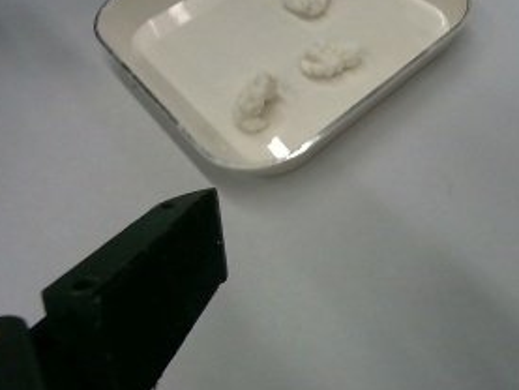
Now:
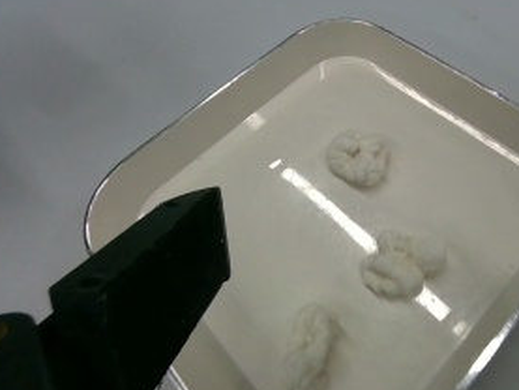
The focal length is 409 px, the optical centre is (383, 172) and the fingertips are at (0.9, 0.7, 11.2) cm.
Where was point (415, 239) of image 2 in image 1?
[339, 41]
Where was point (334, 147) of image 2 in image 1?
out of view
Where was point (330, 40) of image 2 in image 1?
out of view
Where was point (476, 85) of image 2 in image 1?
out of view
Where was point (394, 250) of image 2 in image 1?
[324, 46]
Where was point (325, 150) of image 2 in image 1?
out of view
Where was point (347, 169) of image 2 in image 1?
[296, 3]
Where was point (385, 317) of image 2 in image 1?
[313, 92]
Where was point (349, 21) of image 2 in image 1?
out of view
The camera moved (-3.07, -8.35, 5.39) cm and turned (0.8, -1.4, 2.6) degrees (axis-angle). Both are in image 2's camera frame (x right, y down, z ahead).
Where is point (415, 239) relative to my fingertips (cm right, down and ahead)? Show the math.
In image 1: (339, 41)
Lens distortion: small
Without the rotation = (339, 41) rotated by (-0.8, 1.4, -2.6) degrees = (344, 49)
Disparity in y = 49 − 239 = -190 px
Pixels from centre = 49 − 172 = -123 px
Depth = (focal length × move down − pixels from centre × move ahead) ÷ disparity = (409 × (-8.35) − (-123) × 5.39) ÷ (-190) = (-3415.15 − (-662.97)) ÷ (-190) = -2752.18 ÷ (-190) = 14.5 cm
Right of the camera = (x − centre x) × depth ÷ focal length = (415 − 383) × 14.5 ÷ 409 = 1.1 cm
Down from the camera = (y − centre y) × depth ÷ focal length = (239 − 172) × 14.5 ÷ 409 = 2.4 cm
From the fingertips = (right, down, depth) − fingertips = (1.1, 2.4, 14.5) − (0.9, 0.7, 11.2) = (0.2, 1.7, 3.3) cm
If I closed now, would that point be between the fingertips? no
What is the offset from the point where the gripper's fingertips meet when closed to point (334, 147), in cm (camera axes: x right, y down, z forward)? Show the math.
In image 1: out of view, so can't triangulate
Depth by eye ≈ 16.7 cm
Right of the camera = (x − centre x) × depth ÷ focal length = (334 − 383) × 16.7 ÷ 409 = -2.0 cm
Down from the camera = (y − centre y) × depth ÷ focal length = (147 − 172) × 16.7 ÷ 409 = -1.0 cm
From the fingertips = (right, down, depth) − fingertips = (-2.0, -1.0, 16.7) − (0.9, 0.7, 11.2) = (-2.9, -1.7, 5.5) cm
If I closed now, would that point be between the fingertips? no
